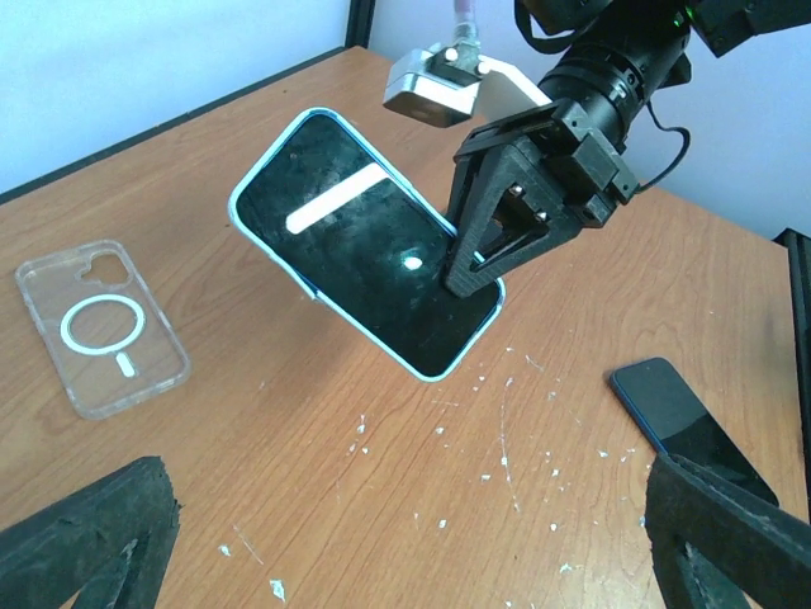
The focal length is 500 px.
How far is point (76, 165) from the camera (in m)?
0.489
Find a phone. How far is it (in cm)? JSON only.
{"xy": [327, 208], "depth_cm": 24.3}
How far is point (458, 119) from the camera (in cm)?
26.7
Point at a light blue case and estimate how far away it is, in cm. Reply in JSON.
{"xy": [266, 159], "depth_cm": 23.1}
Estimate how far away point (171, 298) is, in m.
0.396
